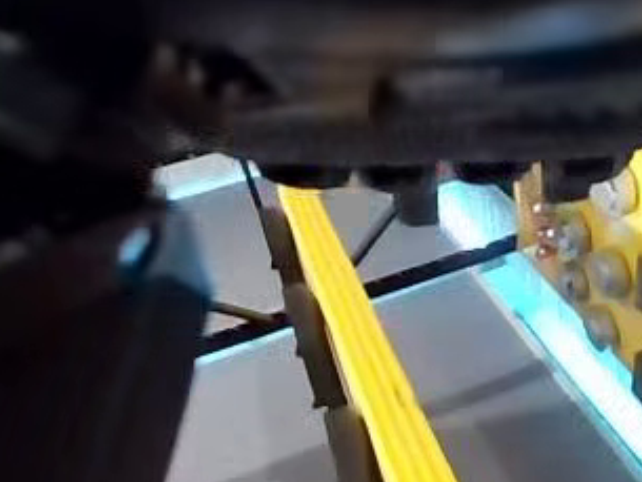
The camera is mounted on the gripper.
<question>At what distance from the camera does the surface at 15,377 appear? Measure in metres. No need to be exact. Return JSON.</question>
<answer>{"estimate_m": 0.06}</answer>
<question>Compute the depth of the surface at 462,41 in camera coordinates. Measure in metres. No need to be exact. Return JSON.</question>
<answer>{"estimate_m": 0.05}</answer>
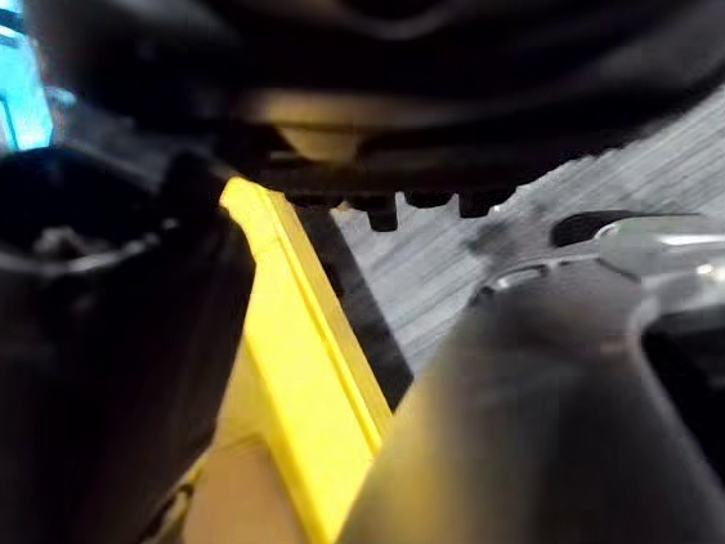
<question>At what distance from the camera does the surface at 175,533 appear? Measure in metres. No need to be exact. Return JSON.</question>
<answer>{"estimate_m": 0.09}</answer>
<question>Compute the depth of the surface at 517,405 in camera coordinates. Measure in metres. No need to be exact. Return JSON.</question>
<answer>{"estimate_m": 0.07}</answer>
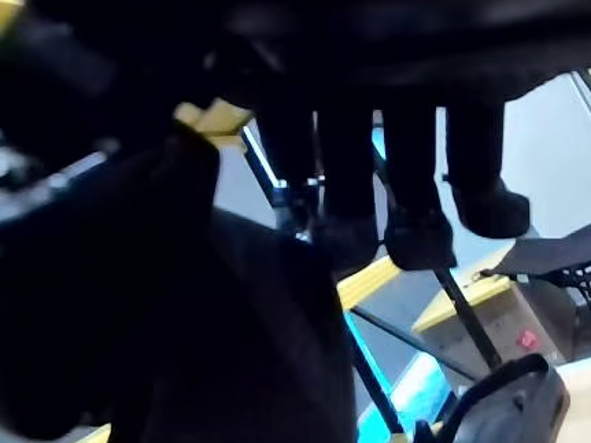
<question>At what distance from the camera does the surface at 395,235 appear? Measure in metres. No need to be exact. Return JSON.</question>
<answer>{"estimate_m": 0.11}</answer>
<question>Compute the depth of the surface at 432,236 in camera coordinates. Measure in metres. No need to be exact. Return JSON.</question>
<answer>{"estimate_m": 0.11}</answer>
